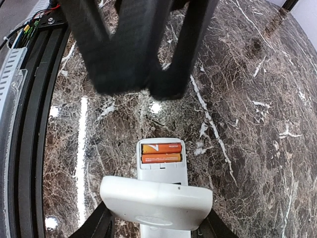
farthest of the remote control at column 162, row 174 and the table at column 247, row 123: table
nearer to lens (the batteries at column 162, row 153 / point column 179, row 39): point column 179, row 39
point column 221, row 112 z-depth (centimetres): 22.3
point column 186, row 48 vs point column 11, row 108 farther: point column 11, row 108
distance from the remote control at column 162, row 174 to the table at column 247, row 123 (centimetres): 14.8
